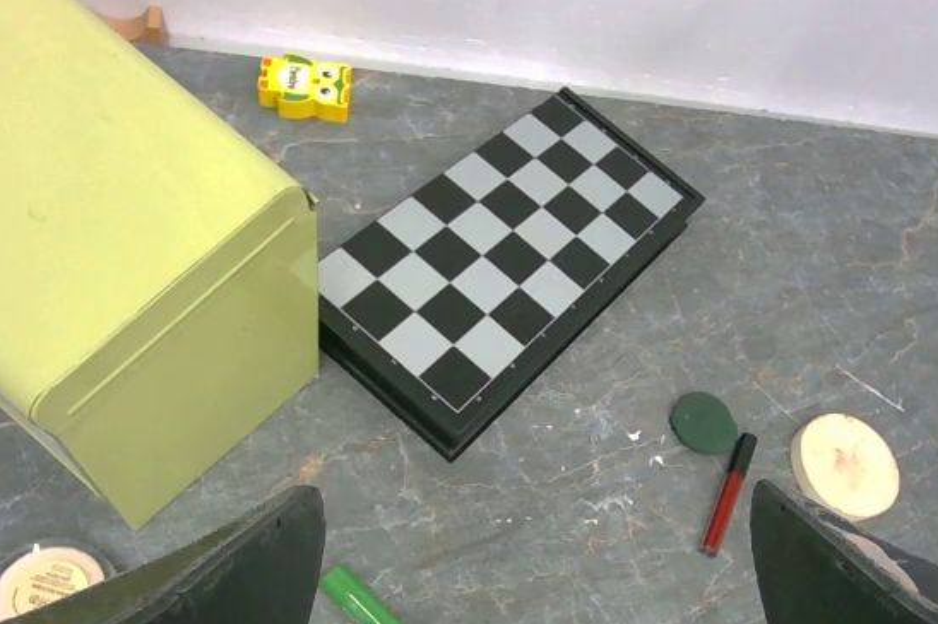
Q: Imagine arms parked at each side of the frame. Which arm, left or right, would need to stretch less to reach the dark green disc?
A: right
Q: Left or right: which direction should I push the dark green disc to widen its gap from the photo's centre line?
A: right
